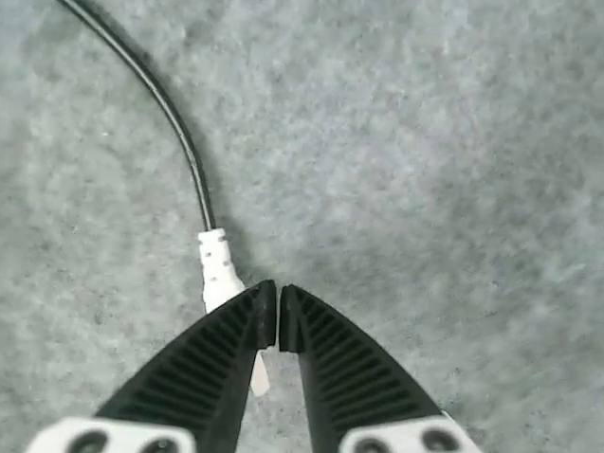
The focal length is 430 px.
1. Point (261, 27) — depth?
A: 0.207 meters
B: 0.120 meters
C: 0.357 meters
B
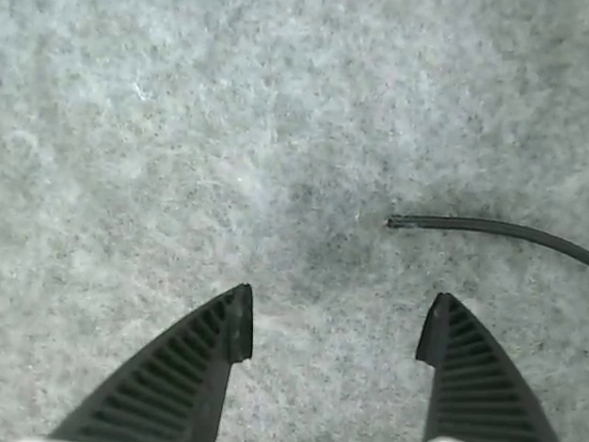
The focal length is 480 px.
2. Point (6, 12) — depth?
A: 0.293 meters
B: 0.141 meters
B
